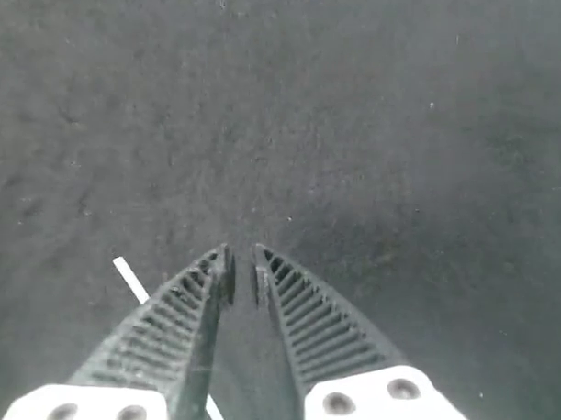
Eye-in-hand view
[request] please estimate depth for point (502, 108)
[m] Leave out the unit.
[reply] 0.183
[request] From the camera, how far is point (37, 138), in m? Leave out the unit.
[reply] 0.171
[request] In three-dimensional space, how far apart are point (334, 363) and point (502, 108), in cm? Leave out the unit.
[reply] 14.9
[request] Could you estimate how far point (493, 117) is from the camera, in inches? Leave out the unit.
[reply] 7.2
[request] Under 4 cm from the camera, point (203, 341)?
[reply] no
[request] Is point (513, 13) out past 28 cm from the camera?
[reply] no
